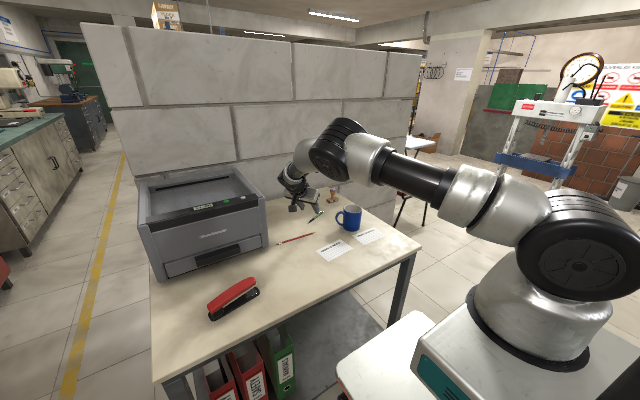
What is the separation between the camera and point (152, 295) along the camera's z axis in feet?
2.387

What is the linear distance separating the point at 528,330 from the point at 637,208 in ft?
14.659

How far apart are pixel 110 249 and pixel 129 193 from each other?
1.263 metres

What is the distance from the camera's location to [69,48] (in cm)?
626.3

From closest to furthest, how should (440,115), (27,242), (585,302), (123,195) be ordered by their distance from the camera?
(585,302) < (27,242) < (123,195) < (440,115)

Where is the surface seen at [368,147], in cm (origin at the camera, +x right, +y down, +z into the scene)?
(8.1, -8.8, 40.7)

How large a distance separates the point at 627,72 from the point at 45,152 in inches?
263.69

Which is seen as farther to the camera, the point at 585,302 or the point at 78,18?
the point at 78,18

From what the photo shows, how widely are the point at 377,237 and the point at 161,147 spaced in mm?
936

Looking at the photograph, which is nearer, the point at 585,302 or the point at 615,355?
the point at 585,302

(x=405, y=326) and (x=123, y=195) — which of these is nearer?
(x=405, y=326)

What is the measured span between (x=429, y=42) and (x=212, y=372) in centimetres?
600.4

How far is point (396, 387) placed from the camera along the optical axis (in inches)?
24.05

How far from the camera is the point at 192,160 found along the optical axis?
103.4 cm

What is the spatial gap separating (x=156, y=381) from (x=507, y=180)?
76.3 centimetres

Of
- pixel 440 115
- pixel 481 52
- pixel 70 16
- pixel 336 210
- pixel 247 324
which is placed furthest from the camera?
pixel 70 16

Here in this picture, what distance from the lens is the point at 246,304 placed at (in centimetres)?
70.6

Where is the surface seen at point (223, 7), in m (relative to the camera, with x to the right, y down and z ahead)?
(-1.820, -3.631, 4.590)

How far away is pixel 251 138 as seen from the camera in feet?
3.725

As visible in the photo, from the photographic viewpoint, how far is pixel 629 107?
2929 millimetres

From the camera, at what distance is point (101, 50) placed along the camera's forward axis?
77.1 cm

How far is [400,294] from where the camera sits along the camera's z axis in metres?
1.076

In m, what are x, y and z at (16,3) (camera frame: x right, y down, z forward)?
(-4.249, -2.751, 3.407)
